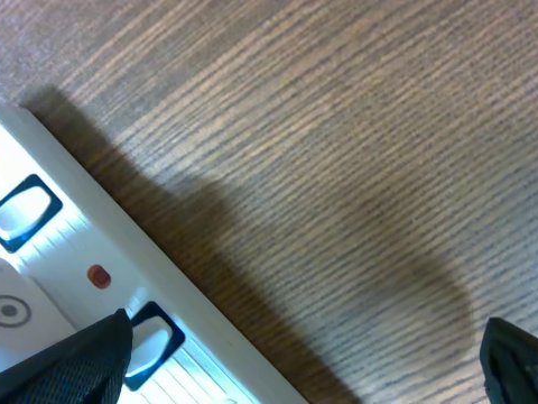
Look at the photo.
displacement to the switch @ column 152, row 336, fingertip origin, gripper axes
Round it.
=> The fingertips need to go 4 centimetres to the left, 1 centimetre down and 1 centimetre forward.
